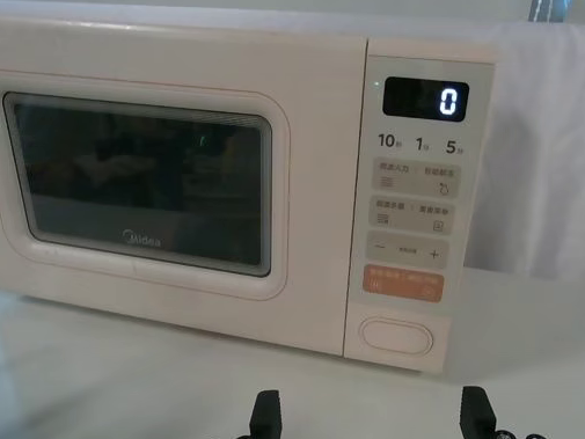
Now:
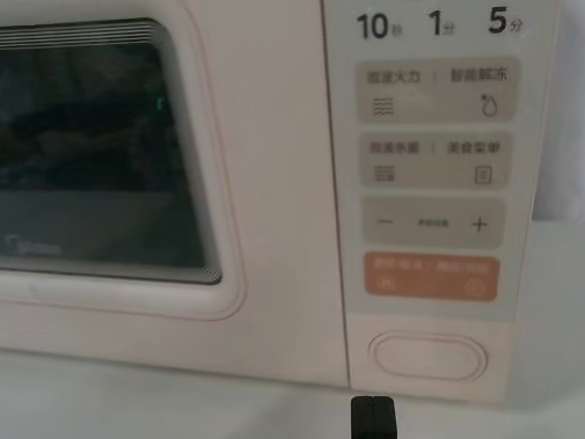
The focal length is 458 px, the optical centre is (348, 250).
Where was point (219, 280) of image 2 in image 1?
[267, 274]
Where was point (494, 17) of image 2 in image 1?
[449, 145]
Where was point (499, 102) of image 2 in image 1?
[449, 188]
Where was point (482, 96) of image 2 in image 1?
[440, 183]
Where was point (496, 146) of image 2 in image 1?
[446, 211]
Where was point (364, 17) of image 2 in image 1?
[382, 135]
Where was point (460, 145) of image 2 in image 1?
[427, 208]
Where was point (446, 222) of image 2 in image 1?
[415, 251]
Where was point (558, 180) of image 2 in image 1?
[509, 242]
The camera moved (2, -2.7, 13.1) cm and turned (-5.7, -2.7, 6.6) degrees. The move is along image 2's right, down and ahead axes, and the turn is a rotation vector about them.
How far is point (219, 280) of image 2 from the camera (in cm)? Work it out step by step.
Same point in image 1: (267, 274)
Lens distortion: small
With the camera's turn undone = (267, 274) rotated by (5.7, 2.7, -6.6) degrees = (290, 236)
Parallax in x = 290 - 219 = 71 px
Pixels from centre = 290 - 348 = -58 px
Depth = (focal length * move right - pixels from centre * move ahead) / parallax = (458 * 2 - (-58) * 13.1) / 71 = (916 - (-759.8)) / 71 = 1675.8 / 71 = 23.6 cm
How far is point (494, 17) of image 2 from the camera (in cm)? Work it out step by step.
Same point in image 1: (449, 145)
Lens distortion: small
With the camera's turn undone = (449, 145) rotated by (5.7, 2.7, -6.6) degrees = (459, 82)
Parallax in y = 82 - 17 = 65 px
Pixels from centre = 82 - 250 = -168 px
Depth = (focal length * move down - pixels from centre * move ahead) / parallax = (458 * (-2.7) - (-168) * 13.1) / 65 = (-1236.6 - (-2200.8)) / 65 = 964.2 / 65 = 14.8 cm
